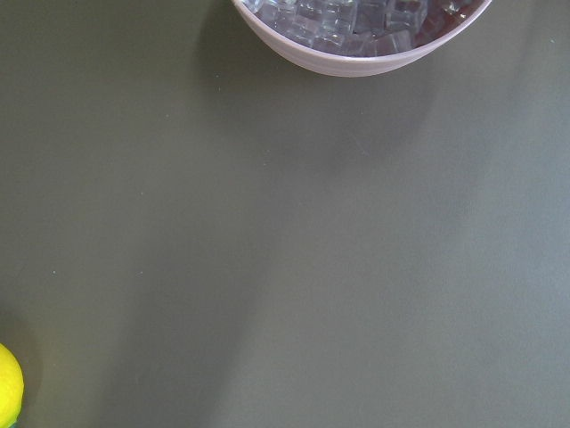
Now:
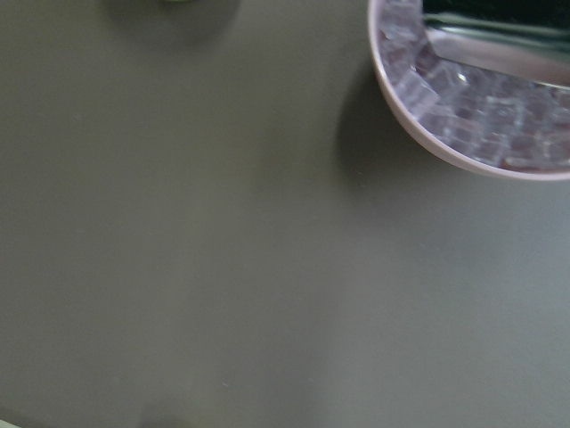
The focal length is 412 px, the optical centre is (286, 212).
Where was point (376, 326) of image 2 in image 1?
[215, 227]
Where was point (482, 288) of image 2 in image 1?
[321, 198]
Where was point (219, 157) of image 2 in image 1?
[77, 46]
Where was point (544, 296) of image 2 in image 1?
[379, 211]
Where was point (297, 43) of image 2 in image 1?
out of view
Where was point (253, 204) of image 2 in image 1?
[106, 97]
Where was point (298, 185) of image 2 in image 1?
[154, 82]
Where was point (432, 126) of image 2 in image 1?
[272, 20]
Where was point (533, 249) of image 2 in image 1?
[374, 165]
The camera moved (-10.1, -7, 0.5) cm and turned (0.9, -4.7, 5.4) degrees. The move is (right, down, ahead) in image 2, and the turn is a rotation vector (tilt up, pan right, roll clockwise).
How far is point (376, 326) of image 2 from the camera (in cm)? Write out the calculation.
Match in image 1: (215, 227)
Lens distortion: small
Without the rotation = (215, 227) rotated by (-0.9, 4.7, -5.4) degrees = (251, 238)
Parallax in x = 251 − 376 = -125 px
Pixels from centre = 251 − 286 = -35 px
Depth = (focal length × move right − pixels from centre × move ahead) / parallax = (412 × (-10.1) − (-35) × 0.5) / (-125) = (-4161.2 − (-17.5)) / (-125) = -4143.7 / (-125) = 33.1 cm
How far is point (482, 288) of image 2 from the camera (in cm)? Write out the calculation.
Match in image 1: (321, 198)
Lens distortion: small
Without the rotation = (321, 198) rotated by (-0.9, 4.7, -5.4) degrees = (354, 199)
Parallax in x = 354 − 482 = -128 px
Pixels from centre = 354 − 286 = 68 px
Depth = (focal length × move right − pixels from centre × move ahead) / parallax = (412 × (-10.1) − 68 × 0.5) / (-128) = (-4161.2 − 34) / (-128) = -4195.2 / (-128) = 32.8 cm
